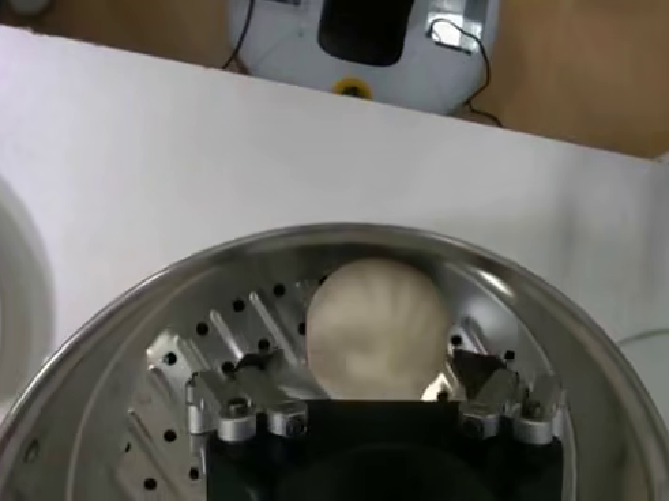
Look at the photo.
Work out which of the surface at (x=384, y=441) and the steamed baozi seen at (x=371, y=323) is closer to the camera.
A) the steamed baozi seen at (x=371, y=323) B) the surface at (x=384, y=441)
B)

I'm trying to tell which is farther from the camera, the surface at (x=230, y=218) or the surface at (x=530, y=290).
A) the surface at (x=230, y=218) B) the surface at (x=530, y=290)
A)

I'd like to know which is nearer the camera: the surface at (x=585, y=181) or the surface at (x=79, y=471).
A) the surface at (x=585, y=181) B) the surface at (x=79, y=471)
B)

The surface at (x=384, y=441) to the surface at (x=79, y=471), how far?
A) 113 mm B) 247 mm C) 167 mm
C)

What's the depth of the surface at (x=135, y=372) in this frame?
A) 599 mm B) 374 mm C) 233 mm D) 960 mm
C)

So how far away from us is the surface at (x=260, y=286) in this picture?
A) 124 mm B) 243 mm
B)

